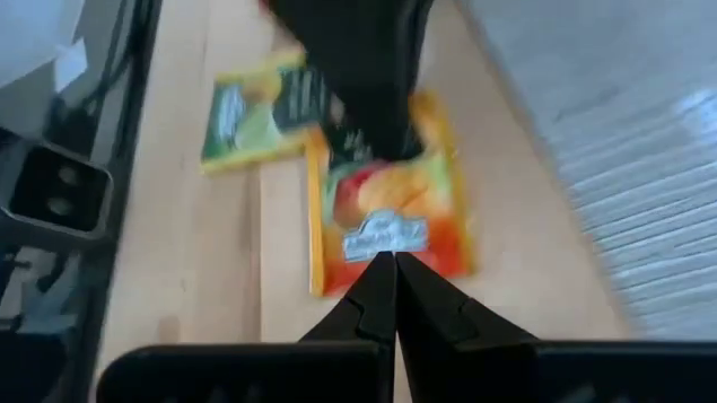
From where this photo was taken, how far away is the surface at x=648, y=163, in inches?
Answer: 4.6 in.
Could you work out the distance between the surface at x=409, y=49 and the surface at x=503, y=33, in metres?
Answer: 0.061 m.
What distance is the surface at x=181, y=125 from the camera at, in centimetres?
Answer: 22.5 cm.
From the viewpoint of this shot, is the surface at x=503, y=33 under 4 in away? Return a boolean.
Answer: False
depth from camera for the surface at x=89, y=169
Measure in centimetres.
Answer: 20.1 cm.
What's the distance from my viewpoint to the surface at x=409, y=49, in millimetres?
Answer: 126 mm.
